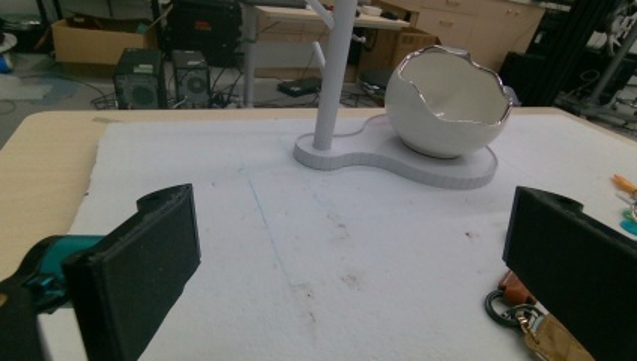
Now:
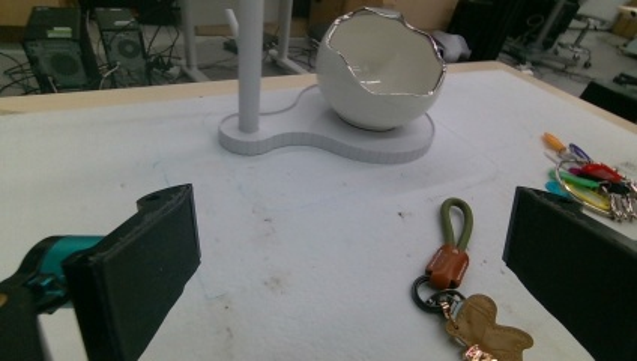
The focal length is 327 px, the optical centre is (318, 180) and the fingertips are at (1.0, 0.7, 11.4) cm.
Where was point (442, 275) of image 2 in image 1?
[518, 291]
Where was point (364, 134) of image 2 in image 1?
[428, 160]
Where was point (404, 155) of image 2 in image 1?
[469, 182]
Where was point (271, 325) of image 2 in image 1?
[350, 316]
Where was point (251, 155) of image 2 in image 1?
[324, 170]
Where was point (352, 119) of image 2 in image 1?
[417, 145]
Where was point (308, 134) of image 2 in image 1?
[376, 156]
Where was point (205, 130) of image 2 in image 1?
[281, 146]
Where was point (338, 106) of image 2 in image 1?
[405, 132]
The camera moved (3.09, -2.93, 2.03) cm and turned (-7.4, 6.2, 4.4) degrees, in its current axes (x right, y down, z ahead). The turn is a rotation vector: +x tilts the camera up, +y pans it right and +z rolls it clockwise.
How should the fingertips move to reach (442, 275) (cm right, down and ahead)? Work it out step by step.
Match in image 1: (518, 291)
Lens distortion: small
With the camera's turn undone = (518, 291) rotated by (7.4, -6.2, -4.4) degrees = (473, 228)
Shift in y = 228 − 275 = -47 px
Pixels from centre = 228 − 180 = 48 px
Depth = (focal length × move down − pixels from centre × move ahead) / shift = (327 × (-2.93) − 48 × 2.03) / (-47) = (-958.11 − 97.44) / (-47) = -1055.55 / (-47) = 22.5 cm
Right of the camera = (x − centre x) × depth / focal length = (442 − 318) × 22.5 / 327 = 8.5 cm
Down from the camera = (y − centre y) × depth / focal length = (275 − 180) × 22.5 / 327 = 6.5 cm
Offset = (right, down, depth) − fingertips = (8.5, 6.5, 22.5) − (1.0, 0.7, 11.4) = (7.5, 5.8, 11.1) cm
If I closed now, would that point be between the fingertips? no
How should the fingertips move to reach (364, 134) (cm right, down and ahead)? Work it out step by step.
Match in image 1: (428, 160)
Lens distortion: small
With the camera's turn undone = (428, 160) rotated by (7.4, -6.2, -4.4) degrees = (388, 111)
Shift in x = 388 − 364 = 24 px
Pixels from centre = 388 − 318 = 70 px
Depth = (focal length × move right − pixels from centre × move ahead) / shift = (327 × 3.09 − 70 × 2.03) / 24 = (1010.43 − 142.1) / 24 = 868.33 / 24 = 36.2 cm
Right of the camera = (x − centre x) × depth / focal length = (364 − 318) × 36.2 / 327 = 5.1 cm
Down from the camera = (y − centre y) × depth / focal length = (134 − 180) × 36.2 / 327 = -5.1 cm
Offset = (right, down, depth) − fingertips = (5.1, -5.1, 36.2) − (1.0, 0.7, 11.4) = (4.1, -5.8, 24.8) cm
If I closed now, would that point be between the fingertips? no
